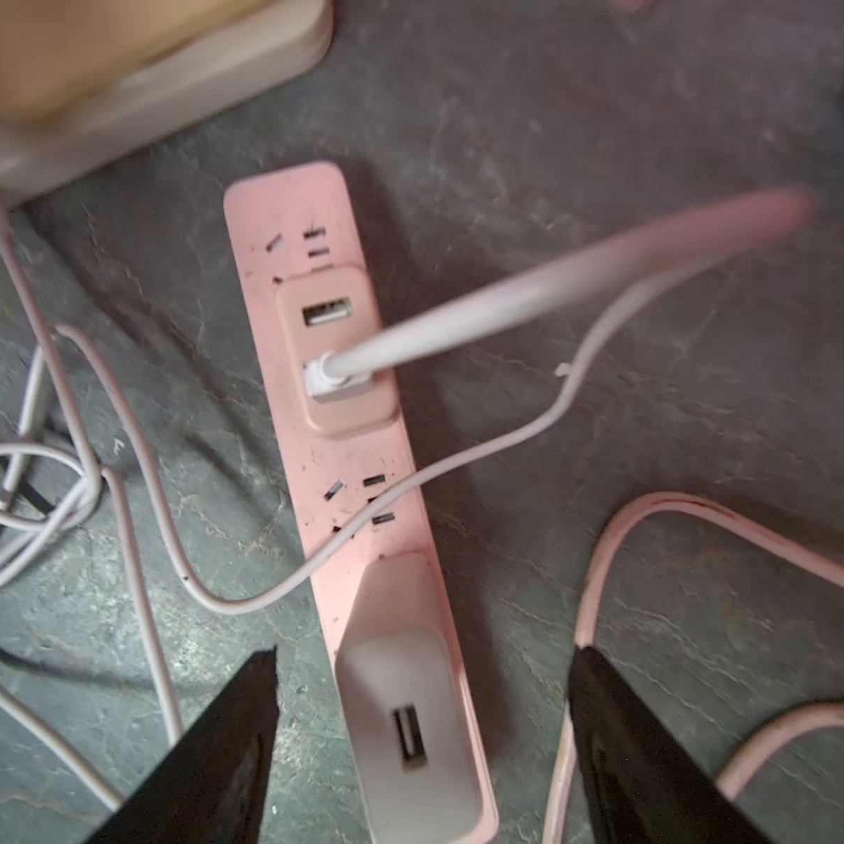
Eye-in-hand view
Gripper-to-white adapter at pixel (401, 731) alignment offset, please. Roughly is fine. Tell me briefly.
Jog 0 cm left and 2 cm down.

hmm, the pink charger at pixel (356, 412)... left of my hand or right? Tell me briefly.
Going by the photo, left.

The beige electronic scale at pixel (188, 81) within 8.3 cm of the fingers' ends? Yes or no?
no

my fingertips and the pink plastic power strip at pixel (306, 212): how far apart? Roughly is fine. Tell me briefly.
The gap is 14 cm.

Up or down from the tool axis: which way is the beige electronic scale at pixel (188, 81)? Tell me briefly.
It's up in the gripper's frame.

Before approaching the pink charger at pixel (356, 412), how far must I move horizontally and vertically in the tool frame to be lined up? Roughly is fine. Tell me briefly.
The gripper should go 2 cm left and 3 cm up.

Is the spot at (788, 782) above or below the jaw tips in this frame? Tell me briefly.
In the frame, the spot at (788, 782) is below the jaw tips.

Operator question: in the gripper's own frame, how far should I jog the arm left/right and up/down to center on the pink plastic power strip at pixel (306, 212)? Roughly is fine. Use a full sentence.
It's 4 cm left and 7 cm up in the gripper's frame.

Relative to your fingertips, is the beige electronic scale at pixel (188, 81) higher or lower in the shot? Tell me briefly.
The beige electronic scale at pixel (188, 81) is higher in the shot.

